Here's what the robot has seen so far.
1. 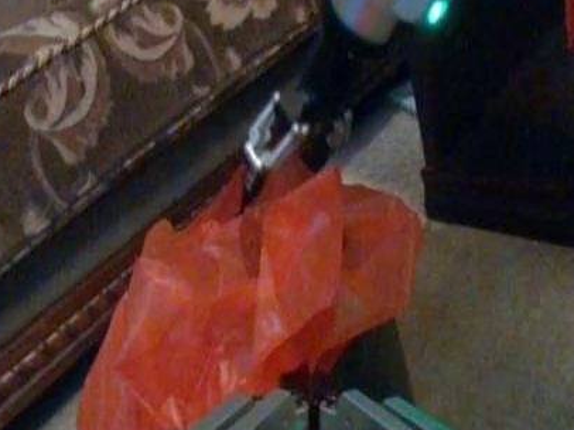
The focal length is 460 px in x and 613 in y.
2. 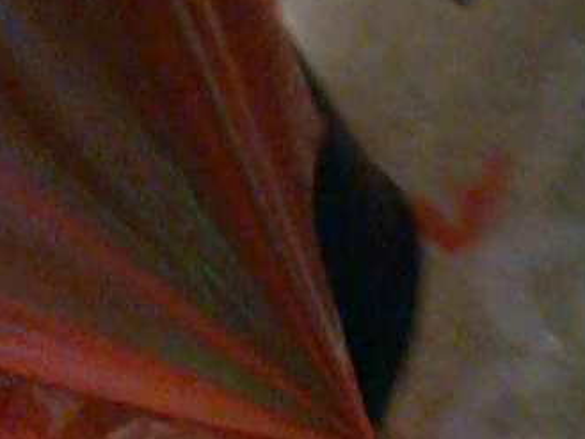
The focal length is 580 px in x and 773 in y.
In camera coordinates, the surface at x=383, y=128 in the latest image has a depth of 0.413 m.
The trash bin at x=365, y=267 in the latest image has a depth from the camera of 0.296 m.
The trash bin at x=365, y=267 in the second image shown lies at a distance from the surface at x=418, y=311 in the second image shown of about 0.036 m.
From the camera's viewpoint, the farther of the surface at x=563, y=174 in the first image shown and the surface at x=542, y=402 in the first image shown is the surface at x=563, y=174 in the first image shown.
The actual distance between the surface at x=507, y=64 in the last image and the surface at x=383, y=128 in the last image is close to 0.093 m.
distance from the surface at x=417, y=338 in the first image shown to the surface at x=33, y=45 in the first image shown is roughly 0.651 m
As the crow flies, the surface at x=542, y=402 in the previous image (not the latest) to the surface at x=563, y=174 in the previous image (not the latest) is 0.263 m.
